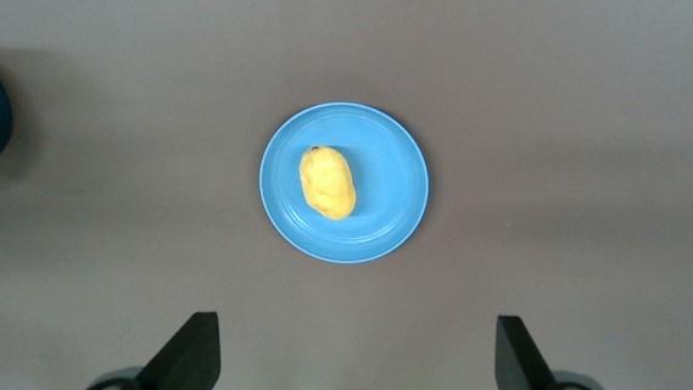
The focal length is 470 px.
[request] Could you work out how far sideways the hand has to go to line up with the plate at (x=385, y=159) (cm)?
[reply] 0.6 right
[request] How much more forward travel do the fingers need to be level with the plate at (x=385, y=159) (cm)? Leave out the unit.
[reply] 39.7
